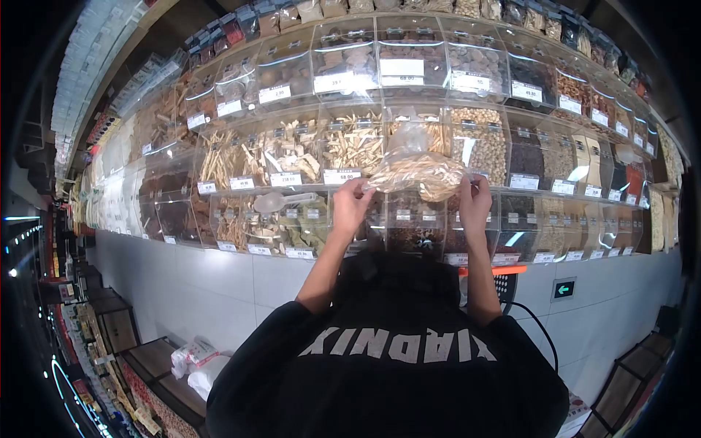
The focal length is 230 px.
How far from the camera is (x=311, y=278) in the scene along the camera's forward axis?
1.447ft

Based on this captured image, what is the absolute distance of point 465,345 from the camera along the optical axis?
0.23 metres

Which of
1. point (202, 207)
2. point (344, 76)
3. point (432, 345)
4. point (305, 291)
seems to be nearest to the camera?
point (432, 345)

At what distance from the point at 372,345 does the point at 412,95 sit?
1.815ft

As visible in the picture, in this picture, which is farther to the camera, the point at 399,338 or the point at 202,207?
the point at 202,207

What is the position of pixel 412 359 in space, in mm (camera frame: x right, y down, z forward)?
(67, 158, 221)

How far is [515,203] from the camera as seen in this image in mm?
602

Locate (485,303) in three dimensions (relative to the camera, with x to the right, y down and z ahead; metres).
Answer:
(0.257, 0.158, 0.373)

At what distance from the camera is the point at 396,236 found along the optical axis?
76.0cm

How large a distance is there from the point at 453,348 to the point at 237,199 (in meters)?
0.86

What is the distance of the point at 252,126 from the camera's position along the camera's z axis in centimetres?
72.8

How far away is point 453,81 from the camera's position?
16.79 inches

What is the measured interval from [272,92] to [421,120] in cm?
42.2

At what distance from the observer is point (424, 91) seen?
472 millimetres

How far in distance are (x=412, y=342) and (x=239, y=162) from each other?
0.76 meters

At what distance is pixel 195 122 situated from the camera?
1.902 feet

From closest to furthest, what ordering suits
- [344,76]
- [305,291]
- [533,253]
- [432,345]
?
1. [432,345]
2. [305,291]
3. [344,76]
4. [533,253]

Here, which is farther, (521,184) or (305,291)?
(521,184)

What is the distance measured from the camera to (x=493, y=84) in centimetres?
40.4

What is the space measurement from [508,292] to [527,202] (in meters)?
0.43

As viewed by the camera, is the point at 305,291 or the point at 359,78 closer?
the point at 305,291

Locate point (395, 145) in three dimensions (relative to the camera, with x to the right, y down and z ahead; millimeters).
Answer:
(110, -211, 581)

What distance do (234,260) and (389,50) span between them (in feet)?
5.73
